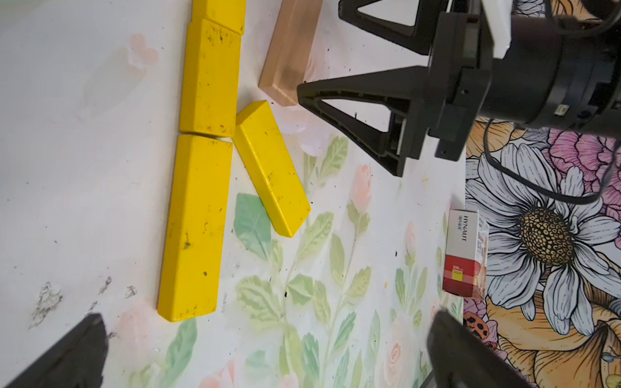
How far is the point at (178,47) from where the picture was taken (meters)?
Around 0.161m
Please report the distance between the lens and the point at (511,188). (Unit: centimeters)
Around 74.5cm
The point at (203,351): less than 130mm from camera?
Nope
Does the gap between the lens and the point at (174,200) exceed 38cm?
Nope
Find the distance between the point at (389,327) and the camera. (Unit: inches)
Around 16.6in
